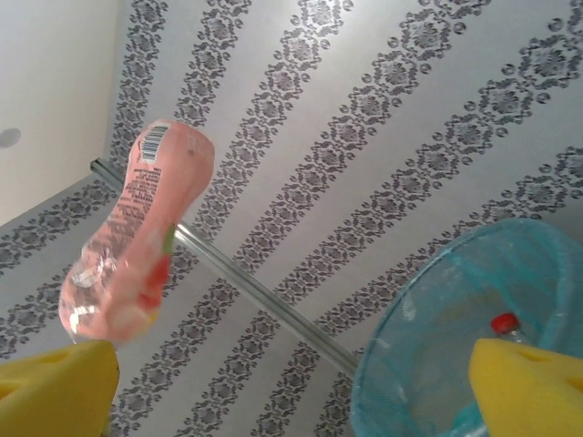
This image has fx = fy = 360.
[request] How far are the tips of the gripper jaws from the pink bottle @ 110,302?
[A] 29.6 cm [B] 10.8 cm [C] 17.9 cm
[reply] C
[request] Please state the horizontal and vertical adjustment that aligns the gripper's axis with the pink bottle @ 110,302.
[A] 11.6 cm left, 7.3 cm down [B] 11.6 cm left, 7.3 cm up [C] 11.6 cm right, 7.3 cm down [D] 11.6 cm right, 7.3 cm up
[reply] A
